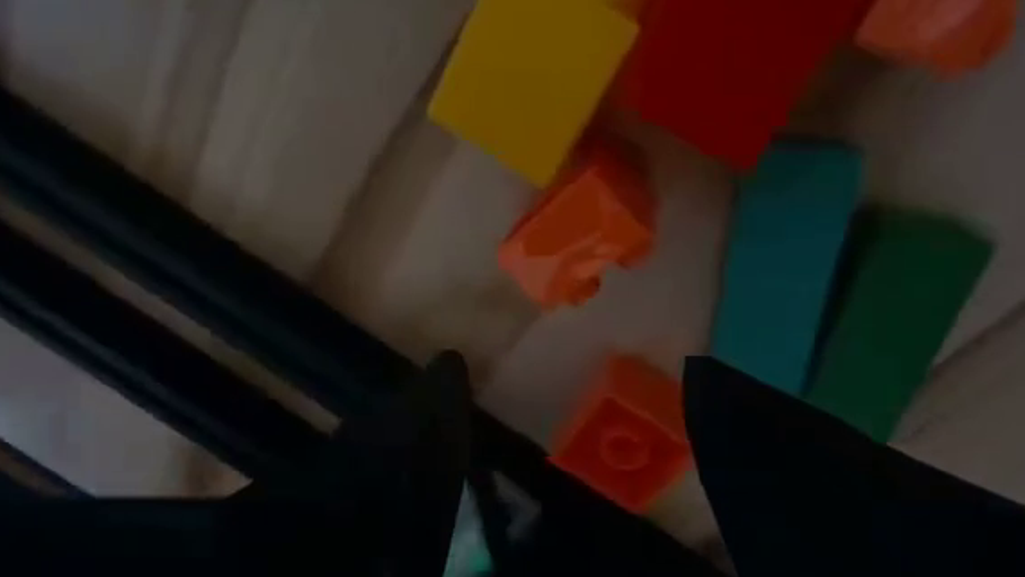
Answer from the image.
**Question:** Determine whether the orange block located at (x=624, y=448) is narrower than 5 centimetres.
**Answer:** yes

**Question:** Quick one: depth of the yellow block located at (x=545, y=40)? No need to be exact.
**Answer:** 0.12 metres

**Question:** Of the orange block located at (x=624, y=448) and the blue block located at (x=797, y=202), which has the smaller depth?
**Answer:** the blue block

